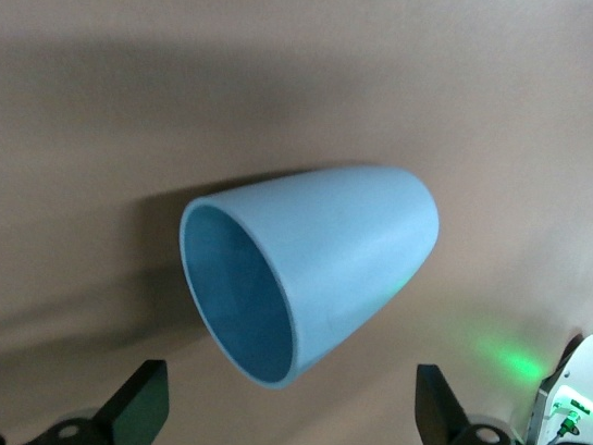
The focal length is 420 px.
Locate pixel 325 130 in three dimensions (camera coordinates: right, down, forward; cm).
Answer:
(1.5, -4.6, 21.0)

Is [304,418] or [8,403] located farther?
[304,418]

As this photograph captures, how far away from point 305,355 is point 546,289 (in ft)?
1.52

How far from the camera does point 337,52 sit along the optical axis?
20.0 centimetres

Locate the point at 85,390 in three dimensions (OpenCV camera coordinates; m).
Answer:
(-0.088, 0.070, 0.179)

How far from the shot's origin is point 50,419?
0.17 meters

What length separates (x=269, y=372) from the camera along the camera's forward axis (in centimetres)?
15.9

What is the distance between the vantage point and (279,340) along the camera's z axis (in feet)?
0.58

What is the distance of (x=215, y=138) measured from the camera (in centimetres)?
17.8

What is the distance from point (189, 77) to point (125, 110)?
0.089 feet

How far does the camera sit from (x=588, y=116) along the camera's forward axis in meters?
0.40

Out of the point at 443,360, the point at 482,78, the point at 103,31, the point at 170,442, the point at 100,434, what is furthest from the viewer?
the point at 443,360

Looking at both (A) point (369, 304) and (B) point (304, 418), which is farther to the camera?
(B) point (304, 418)

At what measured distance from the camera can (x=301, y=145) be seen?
0.20 m

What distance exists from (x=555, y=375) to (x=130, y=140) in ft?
2.43

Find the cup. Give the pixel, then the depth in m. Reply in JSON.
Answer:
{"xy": [310, 267], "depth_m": 0.136}

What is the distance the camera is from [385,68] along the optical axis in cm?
22.1

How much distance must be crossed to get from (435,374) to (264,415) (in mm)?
148
